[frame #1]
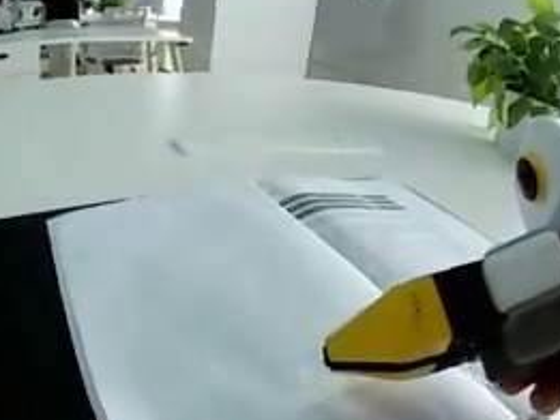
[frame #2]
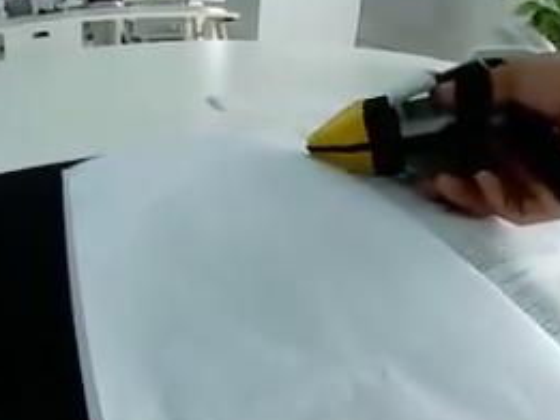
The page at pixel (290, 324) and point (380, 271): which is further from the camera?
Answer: point (380, 271)
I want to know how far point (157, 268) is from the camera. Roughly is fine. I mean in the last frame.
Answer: 8 inches
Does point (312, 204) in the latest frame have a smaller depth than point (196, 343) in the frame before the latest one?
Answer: no
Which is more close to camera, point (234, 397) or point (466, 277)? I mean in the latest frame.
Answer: point (234, 397)
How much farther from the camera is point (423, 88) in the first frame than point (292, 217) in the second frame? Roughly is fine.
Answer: 108 inches
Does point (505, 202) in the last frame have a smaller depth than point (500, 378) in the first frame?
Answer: no
